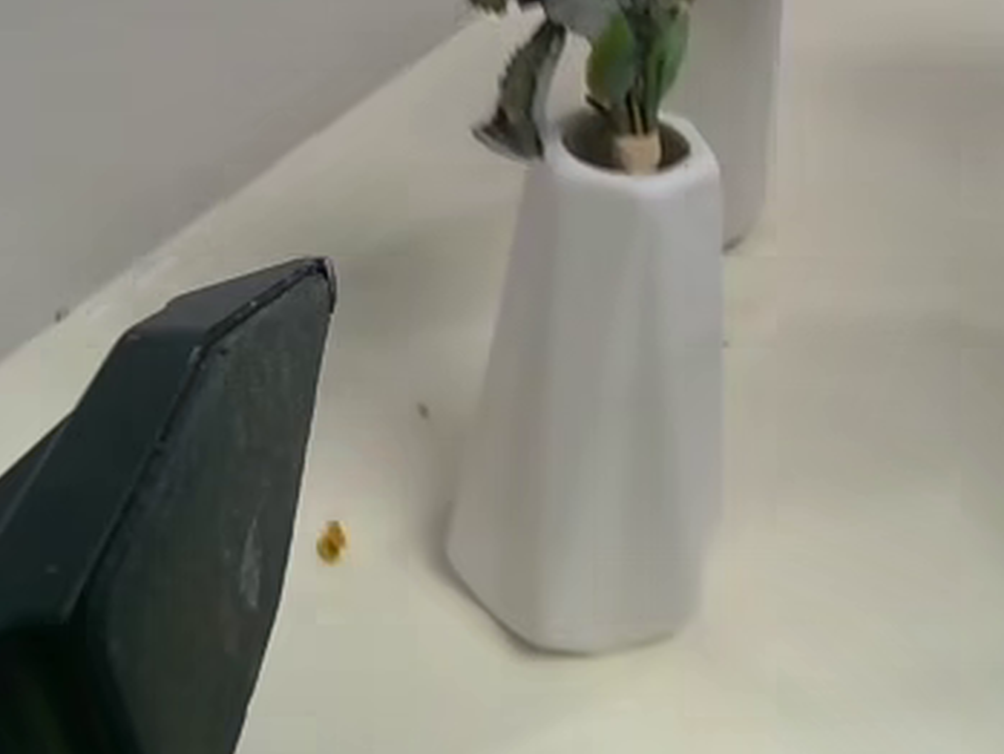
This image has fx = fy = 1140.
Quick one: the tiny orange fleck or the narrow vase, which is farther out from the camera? tiny orange fleck
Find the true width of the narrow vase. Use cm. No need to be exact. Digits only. 6
